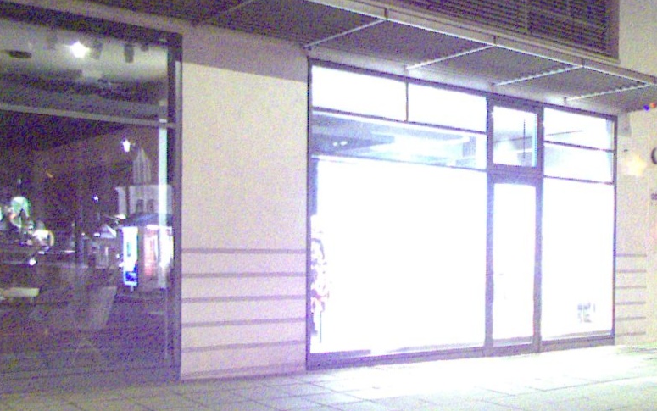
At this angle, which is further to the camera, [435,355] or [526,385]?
[435,355]

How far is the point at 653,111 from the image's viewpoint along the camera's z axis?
45.9ft

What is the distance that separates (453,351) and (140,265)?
440 centimetres

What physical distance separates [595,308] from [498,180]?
14.1 feet

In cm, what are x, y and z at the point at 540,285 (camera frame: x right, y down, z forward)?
(310, 112, 1215)

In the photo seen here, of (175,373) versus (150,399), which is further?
(175,373)

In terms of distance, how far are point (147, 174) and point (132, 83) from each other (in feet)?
3.85

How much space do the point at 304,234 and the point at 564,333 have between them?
5.00 metres

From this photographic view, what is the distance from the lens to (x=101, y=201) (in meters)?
12.7

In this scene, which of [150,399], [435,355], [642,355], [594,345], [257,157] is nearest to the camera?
[150,399]

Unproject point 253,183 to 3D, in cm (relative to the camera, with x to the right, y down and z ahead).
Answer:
(-82, -22, 928)

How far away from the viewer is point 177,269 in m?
8.68

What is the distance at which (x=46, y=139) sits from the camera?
13.8 meters

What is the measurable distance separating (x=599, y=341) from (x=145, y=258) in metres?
7.01

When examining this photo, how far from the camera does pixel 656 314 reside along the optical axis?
45.6 feet

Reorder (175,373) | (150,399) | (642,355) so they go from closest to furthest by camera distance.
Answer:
(150,399), (175,373), (642,355)

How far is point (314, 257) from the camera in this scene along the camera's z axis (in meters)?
10.3

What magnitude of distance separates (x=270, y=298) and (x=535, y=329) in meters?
4.61

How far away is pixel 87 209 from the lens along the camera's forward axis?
13.0 meters

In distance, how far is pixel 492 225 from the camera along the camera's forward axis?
1154cm

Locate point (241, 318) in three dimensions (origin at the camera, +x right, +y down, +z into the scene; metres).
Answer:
(-0.95, 1.19, 9.13)

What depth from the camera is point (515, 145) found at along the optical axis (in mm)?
16244

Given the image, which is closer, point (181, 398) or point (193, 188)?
point (181, 398)
